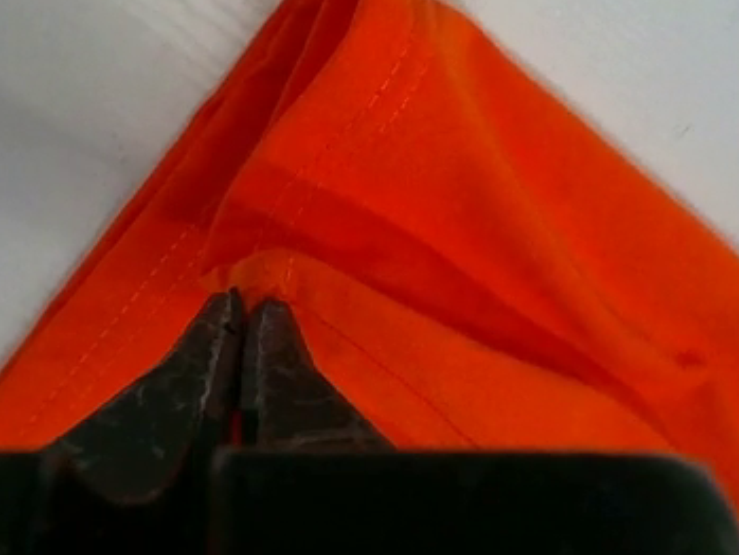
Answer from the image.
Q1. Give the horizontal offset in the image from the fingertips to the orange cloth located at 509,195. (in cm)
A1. right by 5.9

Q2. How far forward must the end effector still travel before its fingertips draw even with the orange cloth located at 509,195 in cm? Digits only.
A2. 4.8

